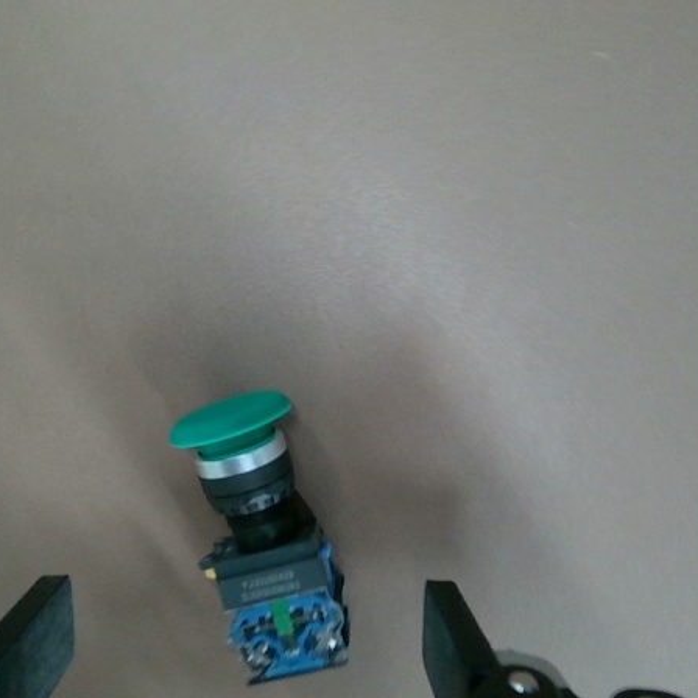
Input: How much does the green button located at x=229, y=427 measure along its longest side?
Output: Judging from the image, the green button located at x=229, y=427 is about 3.6 cm long.
